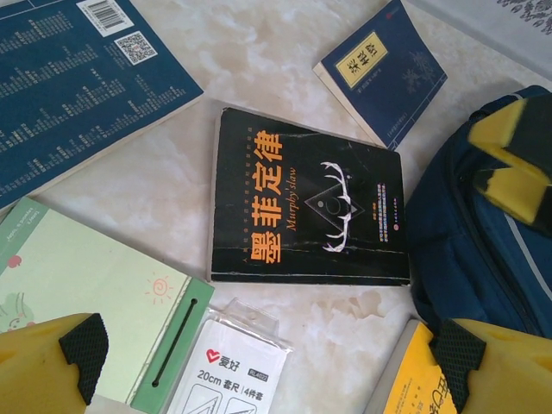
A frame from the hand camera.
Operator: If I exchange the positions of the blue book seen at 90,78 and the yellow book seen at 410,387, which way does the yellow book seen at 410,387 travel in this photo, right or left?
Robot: left
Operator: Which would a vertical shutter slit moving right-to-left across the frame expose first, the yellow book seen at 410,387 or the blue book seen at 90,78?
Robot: the yellow book
